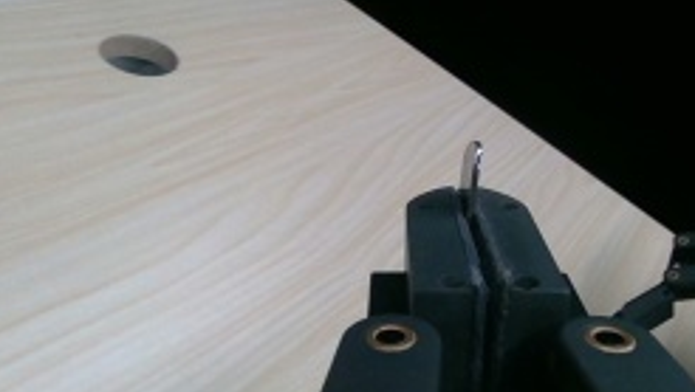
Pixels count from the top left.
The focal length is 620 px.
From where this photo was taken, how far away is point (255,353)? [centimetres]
28
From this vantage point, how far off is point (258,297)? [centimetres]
31
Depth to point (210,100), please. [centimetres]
41
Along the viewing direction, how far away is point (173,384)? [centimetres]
26
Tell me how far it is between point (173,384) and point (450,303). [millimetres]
210
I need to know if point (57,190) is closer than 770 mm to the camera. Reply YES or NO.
YES
